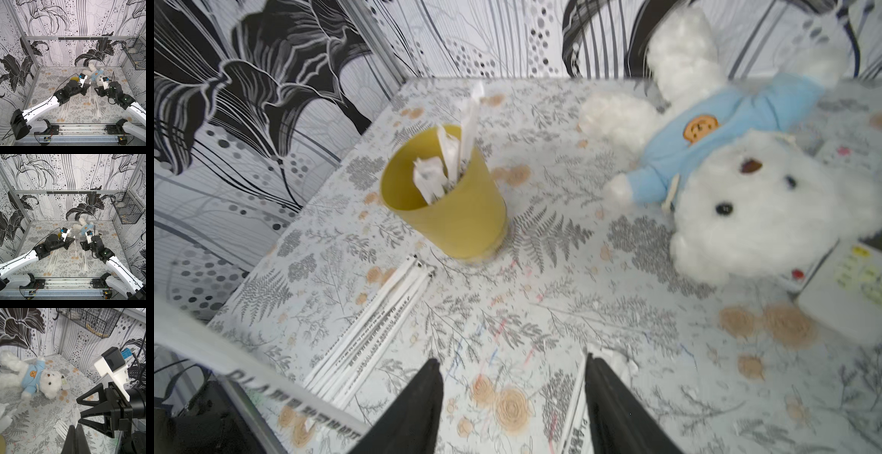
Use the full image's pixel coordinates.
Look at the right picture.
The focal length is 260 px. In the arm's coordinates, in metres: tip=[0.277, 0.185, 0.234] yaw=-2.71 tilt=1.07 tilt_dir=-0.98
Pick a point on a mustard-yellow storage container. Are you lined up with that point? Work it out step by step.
Mustard-yellow storage container: at (445, 212)
Going straight down, the gripper lands at: (574, 395)
Offset right in the image ≈ -0.095 m
Offset up in the image ≈ 0.142 m
Image right, in the arm's axes = (cos(yaw), sin(yaw)) = (cos(-2.71), sin(-2.71)) = (-0.908, -0.418)
Image up, in the arm's axes = (-sin(yaw), cos(yaw)) = (0.418, -0.908)
Move = offset right × image right + offset up × image up = -0.095 × (-0.908, -0.418) + 0.142 × (0.418, -0.908) = (0.146, -0.089) m
New position = tip + move = (0.277, 0.185) + (0.146, -0.089) = (0.423, 0.096) m
Length of the move = √(0.146² + (-0.089)²) = 0.171 m
Lined up (within 0.02 m)? 0.171 ≥ 0.02, so no
